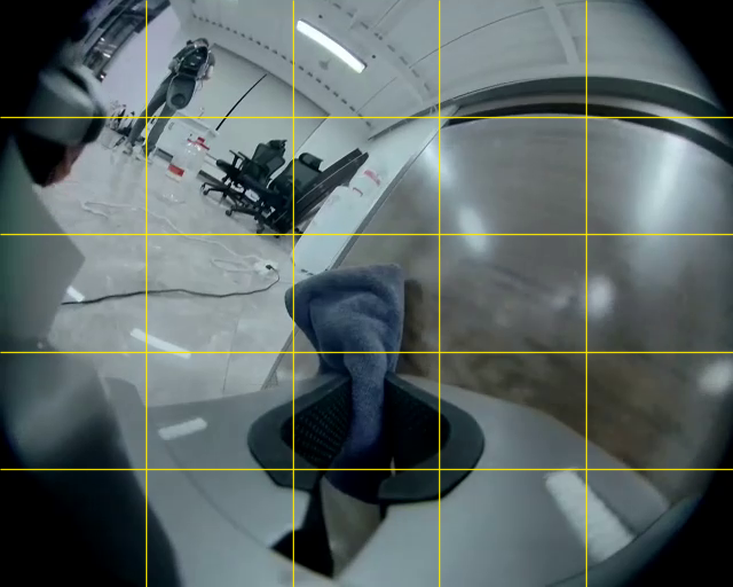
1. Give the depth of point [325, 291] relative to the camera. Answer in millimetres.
115
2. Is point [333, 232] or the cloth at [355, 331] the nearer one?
cloth at [355, 331]
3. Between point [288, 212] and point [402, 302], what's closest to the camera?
point [402, 302]
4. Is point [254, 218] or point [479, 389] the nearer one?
point [479, 389]
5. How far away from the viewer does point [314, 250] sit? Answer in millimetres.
1368
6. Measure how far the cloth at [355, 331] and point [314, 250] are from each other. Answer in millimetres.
1390
